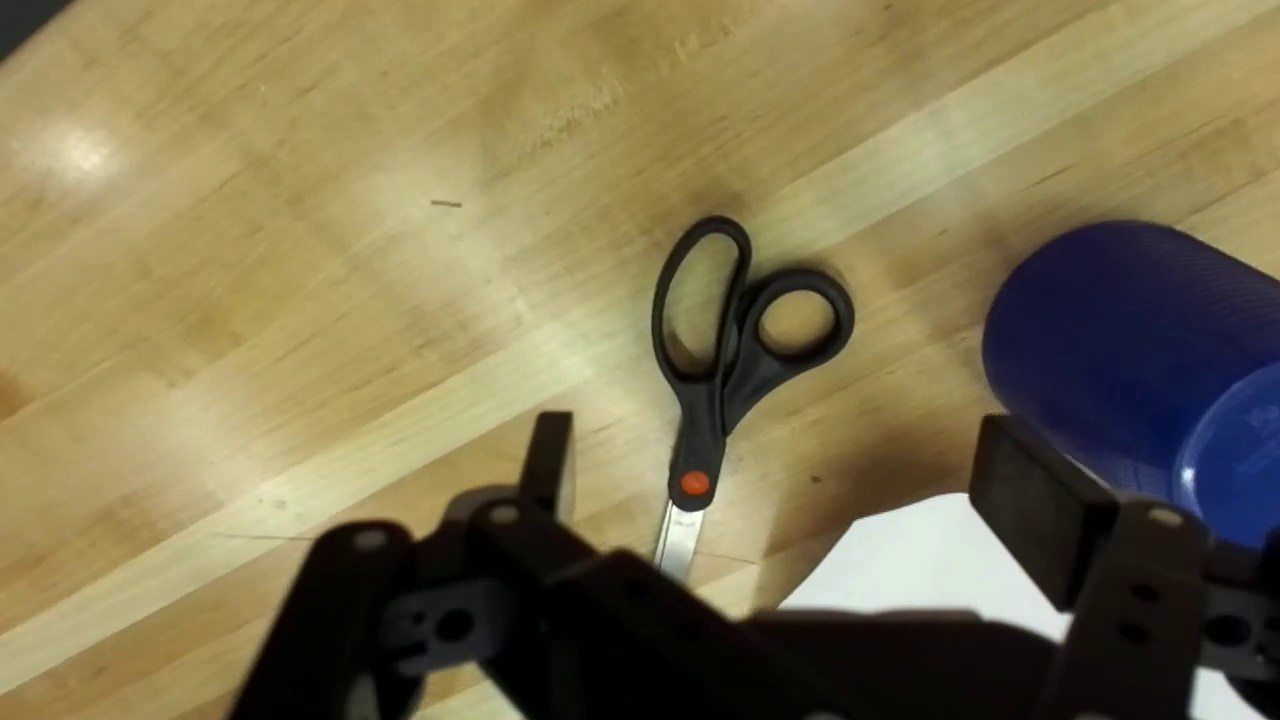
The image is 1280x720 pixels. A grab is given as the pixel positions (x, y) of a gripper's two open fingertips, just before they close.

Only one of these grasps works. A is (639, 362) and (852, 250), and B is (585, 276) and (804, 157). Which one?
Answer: A

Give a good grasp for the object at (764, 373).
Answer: [[633, 343], [867, 341]]

